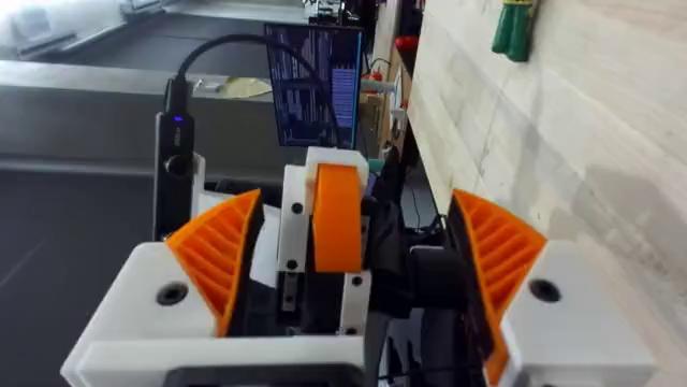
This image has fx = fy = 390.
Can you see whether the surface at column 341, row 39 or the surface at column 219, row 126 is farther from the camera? surface at column 219, row 126
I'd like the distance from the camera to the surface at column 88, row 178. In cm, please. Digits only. 235
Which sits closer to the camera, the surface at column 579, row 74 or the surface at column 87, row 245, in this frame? surface at column 579, row 74
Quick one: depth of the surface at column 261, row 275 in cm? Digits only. 28
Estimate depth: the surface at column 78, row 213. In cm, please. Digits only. 218
